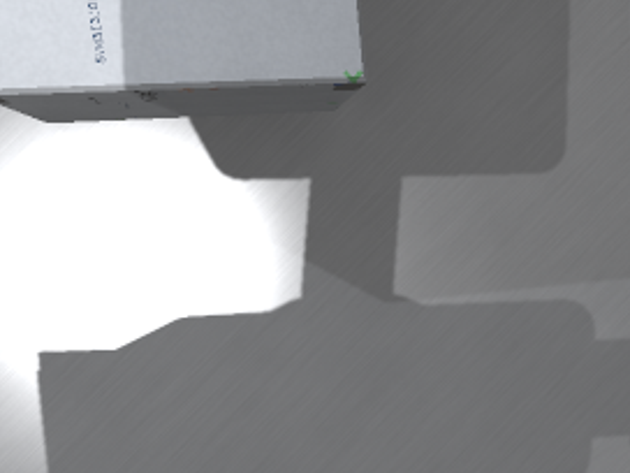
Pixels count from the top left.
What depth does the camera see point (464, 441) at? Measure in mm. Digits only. 201
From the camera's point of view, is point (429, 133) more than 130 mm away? yes
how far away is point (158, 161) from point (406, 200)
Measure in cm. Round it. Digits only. 5
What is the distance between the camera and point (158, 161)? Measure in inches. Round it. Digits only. 8
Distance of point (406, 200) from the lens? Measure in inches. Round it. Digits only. 8
